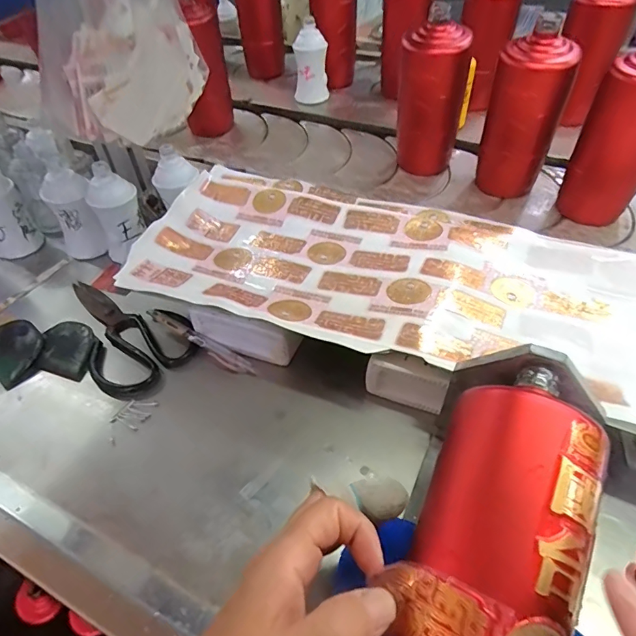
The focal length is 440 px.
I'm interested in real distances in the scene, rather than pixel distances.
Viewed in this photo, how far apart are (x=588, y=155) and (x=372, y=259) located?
0.270 metres

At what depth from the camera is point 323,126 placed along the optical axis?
2.379 feet

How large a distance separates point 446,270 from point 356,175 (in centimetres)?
26.6

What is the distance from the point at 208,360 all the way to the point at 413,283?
215 millimetres

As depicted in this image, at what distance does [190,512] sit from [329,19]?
0.799 metres

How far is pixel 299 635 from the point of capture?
188 mm

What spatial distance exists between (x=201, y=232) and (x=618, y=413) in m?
0.435

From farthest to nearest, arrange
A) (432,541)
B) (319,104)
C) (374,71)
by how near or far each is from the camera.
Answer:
(374,71) > (319,104) > (432,541)

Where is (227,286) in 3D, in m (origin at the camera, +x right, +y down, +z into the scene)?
(-0.090, -0.031, 0.440)

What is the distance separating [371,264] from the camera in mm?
458

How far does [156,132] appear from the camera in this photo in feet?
1.648

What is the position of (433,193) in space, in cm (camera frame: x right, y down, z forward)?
(15.7, -16.8, 60.1)

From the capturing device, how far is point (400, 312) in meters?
0.400

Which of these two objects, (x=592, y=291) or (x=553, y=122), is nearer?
(x=592, y=291)

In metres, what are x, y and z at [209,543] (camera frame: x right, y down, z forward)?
(-0.080, 0.165, 0.326)

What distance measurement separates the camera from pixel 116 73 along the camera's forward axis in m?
0.429

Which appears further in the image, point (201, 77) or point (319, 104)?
point (319, 104)

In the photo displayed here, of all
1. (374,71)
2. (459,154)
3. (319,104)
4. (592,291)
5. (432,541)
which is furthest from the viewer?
(374,71)

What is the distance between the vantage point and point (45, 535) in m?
0.331

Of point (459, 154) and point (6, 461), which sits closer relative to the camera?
point (6, 461)

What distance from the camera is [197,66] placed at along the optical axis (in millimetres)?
517

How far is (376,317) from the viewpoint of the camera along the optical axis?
399 mm

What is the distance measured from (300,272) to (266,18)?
2.045 ft
